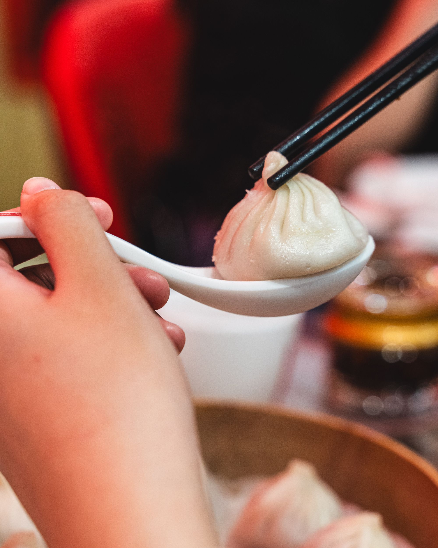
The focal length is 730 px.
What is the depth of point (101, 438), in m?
0.178
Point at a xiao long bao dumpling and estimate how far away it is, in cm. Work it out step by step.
Location: (286, 230)
Endpoints: (215, 243), (355, 218)
Span in the image = √((355 − 215)² + (243 − 218)²) = 142 px
Physical span ≈ 4.7 cm
Distance from the camera = focal length × physical span ÷ span in the image = 730 × 4.7 ÷ 142 = 24.2 cm
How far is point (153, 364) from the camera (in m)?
0.187
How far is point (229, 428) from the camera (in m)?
0.326
